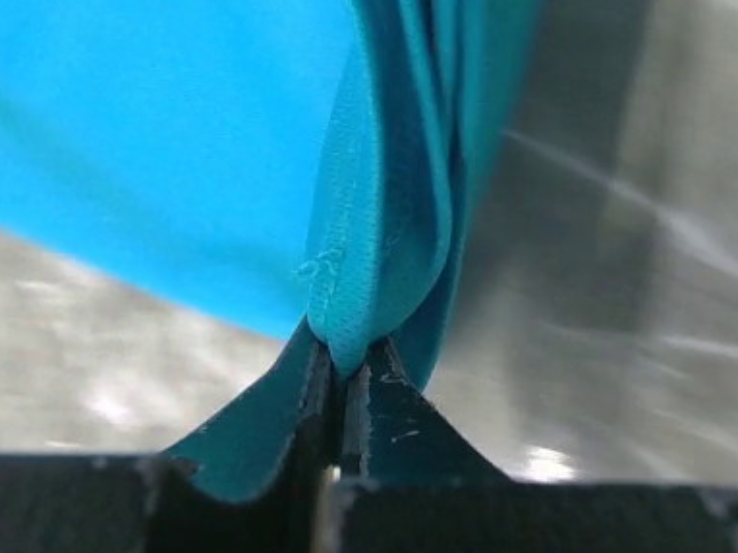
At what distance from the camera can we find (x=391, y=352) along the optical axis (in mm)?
122

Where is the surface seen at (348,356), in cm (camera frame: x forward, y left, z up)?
(11.8, 0.3, -1.2)

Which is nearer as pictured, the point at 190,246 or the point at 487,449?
the point at 487,449

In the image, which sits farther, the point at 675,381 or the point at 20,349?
the point at 20,349

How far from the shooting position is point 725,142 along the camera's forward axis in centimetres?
17.2

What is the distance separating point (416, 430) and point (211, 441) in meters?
0.023

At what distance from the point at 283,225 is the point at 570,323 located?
0.281ft

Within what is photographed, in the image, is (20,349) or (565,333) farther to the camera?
(20,349)

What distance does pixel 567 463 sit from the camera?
0.632 ft

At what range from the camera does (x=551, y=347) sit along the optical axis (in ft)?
0.633

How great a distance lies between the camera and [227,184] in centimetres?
22.8

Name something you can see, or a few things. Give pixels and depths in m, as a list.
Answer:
- hem [368,238]: 0.128 m

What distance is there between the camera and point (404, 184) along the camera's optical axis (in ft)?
0.430

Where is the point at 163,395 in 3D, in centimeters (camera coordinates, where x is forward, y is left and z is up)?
(25.1, 6.7, -3.9)

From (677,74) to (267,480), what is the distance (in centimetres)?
15.0

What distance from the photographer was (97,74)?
25.0 centimetres

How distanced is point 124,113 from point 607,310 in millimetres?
163

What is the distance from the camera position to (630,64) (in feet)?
0.592
